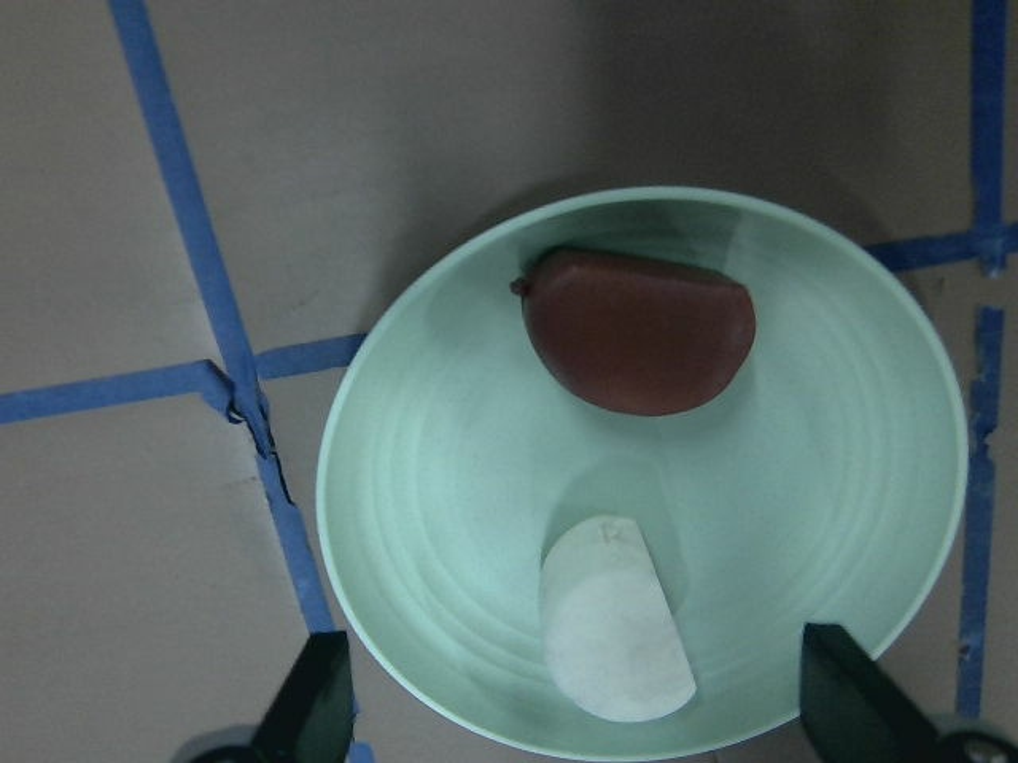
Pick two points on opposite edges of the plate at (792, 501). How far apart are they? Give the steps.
True size ≈ 19.3 cm
Opposite edges: (318, 474), (964, 474)
Size in pixels = 964 - 318 = 646 px
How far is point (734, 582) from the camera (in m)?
0.262
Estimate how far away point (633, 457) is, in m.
0.245
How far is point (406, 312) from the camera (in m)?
0.203
